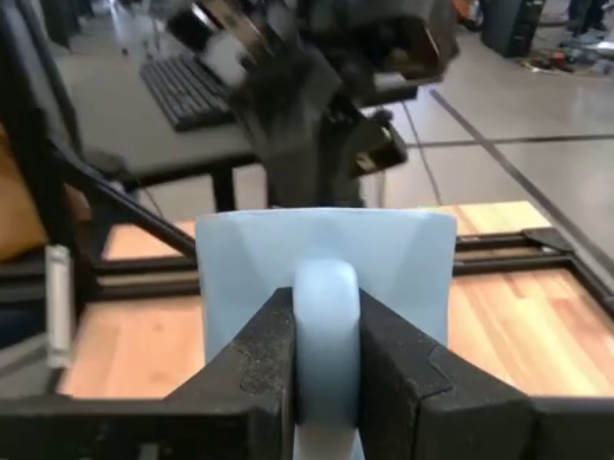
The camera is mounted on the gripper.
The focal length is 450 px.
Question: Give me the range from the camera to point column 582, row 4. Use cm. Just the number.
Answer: 431.8

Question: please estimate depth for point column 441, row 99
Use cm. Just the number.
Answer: 358.3

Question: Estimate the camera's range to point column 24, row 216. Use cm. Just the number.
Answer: 109.5

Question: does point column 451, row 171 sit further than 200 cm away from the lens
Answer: Yes

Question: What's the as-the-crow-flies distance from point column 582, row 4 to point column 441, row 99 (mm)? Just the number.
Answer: 2021

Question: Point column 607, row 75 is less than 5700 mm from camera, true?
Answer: Yes

